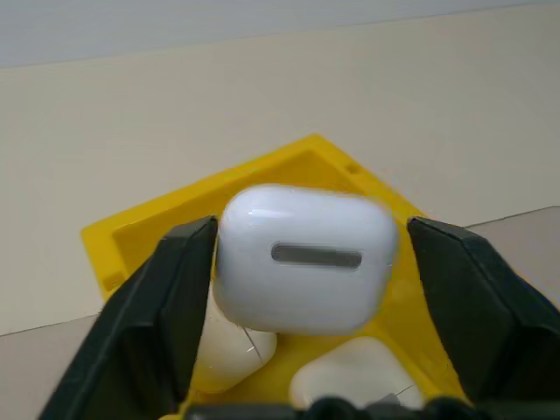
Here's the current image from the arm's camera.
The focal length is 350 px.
Query: From the camera, how far is the white case at column 302, row 258 (centimetres)?
Result: 9.0 centimetres.
Query: If I'm looking through this camera, how far away is the spot at pixel column 269, row 315 (centimetres)?
Result: 9.4 centimetres.
Query: How far off is the spot at pixel column 108, row 240 from whoever took this picture (centimetres)?
Result: 14.0 centimetres.
Query: camera to the spot at pixel column 278, row 373 distance pls
(in centimetres)
Result: 16.3 centimetres.
Query: What distance is the spot at pixel column 213, row 182 from the camera at (centimetres)?
Result: 16.0 centimetres.
Query: Is the spot at pixel column 268, row 270 nearer the camera than the spot at pixel column 510, row 400, or is it the reverse?
Result: The spot at pixel column 510, row 400.
